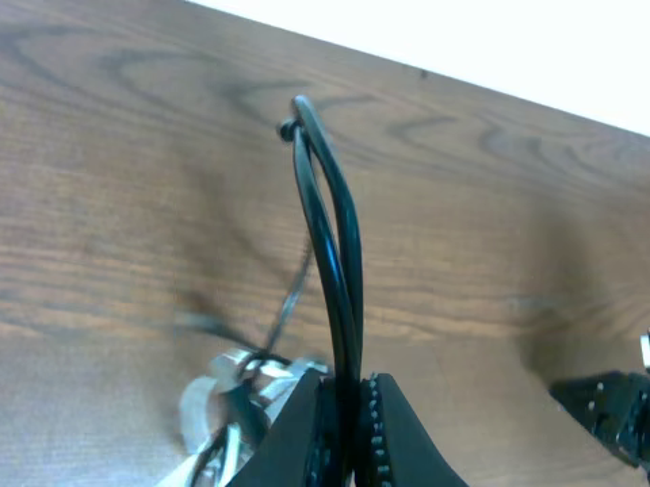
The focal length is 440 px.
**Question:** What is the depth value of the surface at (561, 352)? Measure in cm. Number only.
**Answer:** 53.8

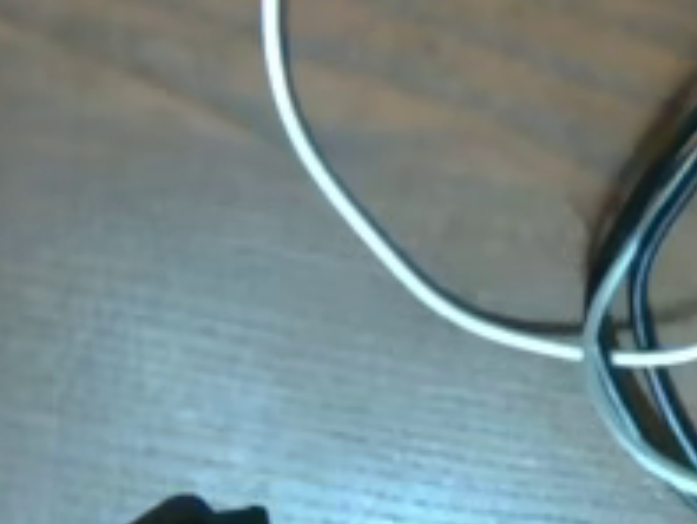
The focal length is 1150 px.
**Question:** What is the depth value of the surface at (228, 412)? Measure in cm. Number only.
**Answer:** 28.3

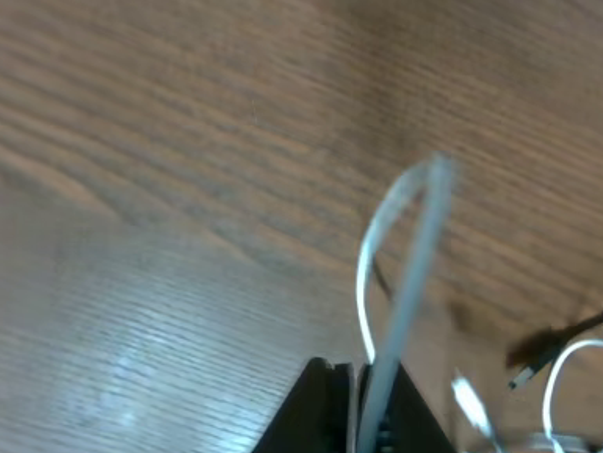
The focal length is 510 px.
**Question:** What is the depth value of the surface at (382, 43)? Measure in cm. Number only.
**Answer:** 27.1

